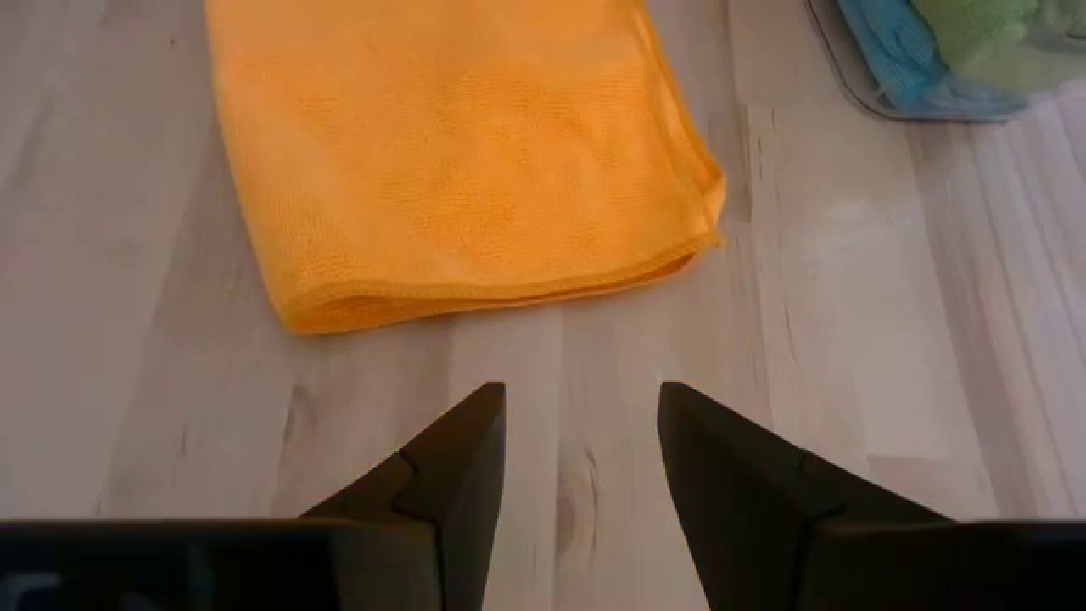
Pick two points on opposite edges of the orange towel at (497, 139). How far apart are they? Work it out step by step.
Physical size ≈ 19.1 cm
Edges: (233, 170), (687, 117)
Size in the image = √((687 − 233)² + (170 − 117)²) = 457 px
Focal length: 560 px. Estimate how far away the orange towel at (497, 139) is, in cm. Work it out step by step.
Distance from the camera = focal length × physical size ÷ size in the image = 560 × 19.1 ÷ 457 = 23.4 cm
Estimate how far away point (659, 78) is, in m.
0.261
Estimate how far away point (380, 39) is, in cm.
23.0
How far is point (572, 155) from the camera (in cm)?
23.8
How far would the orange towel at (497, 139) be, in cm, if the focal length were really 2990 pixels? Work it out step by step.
Distance from the camera = focal length × physical size ÷ size in the image = 2990 × 19.1 ÷ 457 = 125.0 cm
